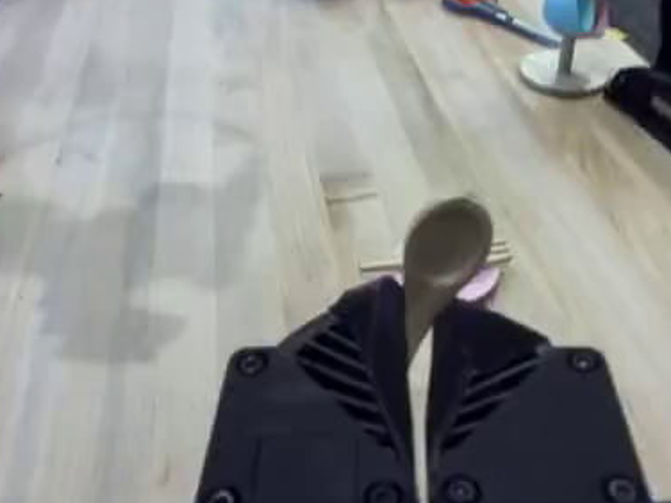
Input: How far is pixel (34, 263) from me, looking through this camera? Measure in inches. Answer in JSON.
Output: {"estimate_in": 20.4}
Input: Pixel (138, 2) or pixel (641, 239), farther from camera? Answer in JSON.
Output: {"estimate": "pixel (138, 2)"}
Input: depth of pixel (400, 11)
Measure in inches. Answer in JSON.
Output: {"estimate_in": 34.2}
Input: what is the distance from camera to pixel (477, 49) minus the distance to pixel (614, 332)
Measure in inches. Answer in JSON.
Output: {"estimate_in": 13.5}
